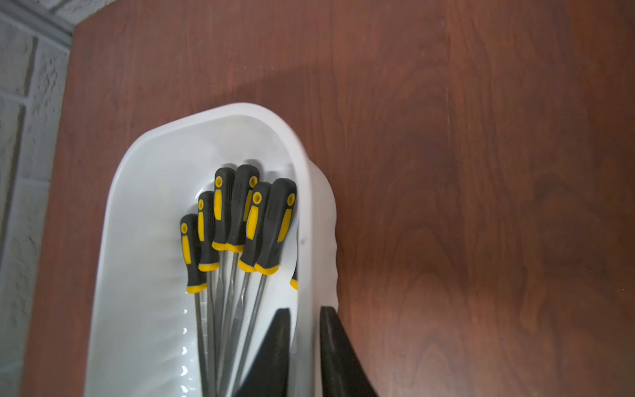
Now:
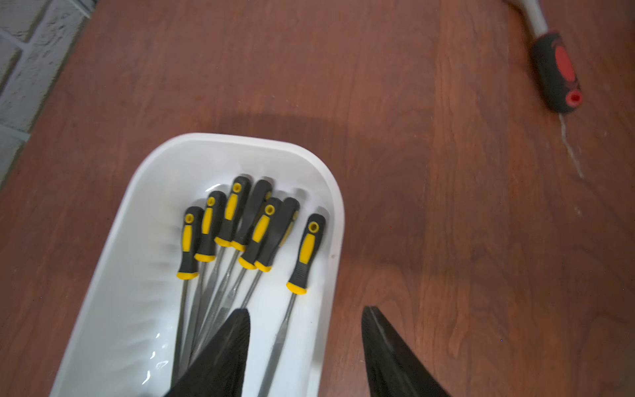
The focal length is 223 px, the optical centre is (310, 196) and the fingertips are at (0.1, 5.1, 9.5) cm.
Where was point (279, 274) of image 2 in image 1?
[285, 273]
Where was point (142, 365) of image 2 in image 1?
[171, 386]
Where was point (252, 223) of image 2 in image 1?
[242, 218]
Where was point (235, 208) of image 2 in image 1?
[222, 205]
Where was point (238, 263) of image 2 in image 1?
[239, 267]
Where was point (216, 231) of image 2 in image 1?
[211, 235]
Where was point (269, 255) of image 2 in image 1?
[268, 254]
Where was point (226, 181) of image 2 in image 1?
[212, 176]
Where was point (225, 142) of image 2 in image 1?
[179, 129]
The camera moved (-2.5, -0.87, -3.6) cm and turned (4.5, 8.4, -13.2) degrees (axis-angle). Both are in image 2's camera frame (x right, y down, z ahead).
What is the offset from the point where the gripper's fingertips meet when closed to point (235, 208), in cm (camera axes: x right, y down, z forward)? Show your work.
In image 1: (222, 205)
Lens distortion: small
With the camera's turn undone = (222, 205) rotated by (-4.5, -8.4, 13.2) degrees = (180, 198)
Parallax in x = 180 - 235 = -55 px
Pixels from centre = 180 - 310 = -130 px
Depth = (focal length * move right - pixels from centre * move ahead) / parallax = (223 * (-2.5) - (-130) * (-3.6)) / (-55) = (-557.5 - 468) / (-55) = -1025.5 / (-55) = 18.6 cm
Right of the camera = (x - centre x) * depth / focal length = (235 - 310) * 18.6 / 223 = -6.3 cm
Down from the camera = (y - centre y) * depth / focal length = (208 - 196) * 18.6 / 223 = 1.0 cm
Offset = (right, down, depth) - fingertips = (-6.3, 1.0, 18.6) - (0.1, 5.1, 9.5) = (-6.4, -4.1, 9.1) cm
Between the fingers? no
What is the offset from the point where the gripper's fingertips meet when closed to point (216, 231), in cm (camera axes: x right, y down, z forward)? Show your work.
In image 1: (211, 235)
Lens distortion: small
With the camera's turn undone = (211, 235) rotated by (-4.5, -8.4, 13.2) degrees = (158, 227)
Parallax in x = 158 - 216 = -58 px
Pixels from centre = 158 - 310 = -152 px
Depth = (focal length * move right - pixels from centre * move ahead) / parallax = (223 * (-2.5) - (-152) * (-3.6)) / (-58) = (-557.5 - 547.2) / (-58) = -1104.7 / (-58) = 19.0 cm
Right of the camera: about -8.0 cm
Down from the camera: about 2.7 cm
Offset = (right, down, depth) - fingertips = (-8.0, 2.7, 19.0) - (0.1, 5.1, 9.5) = (-8.1, -2.4, 9.5) cm
Between the fingers? no
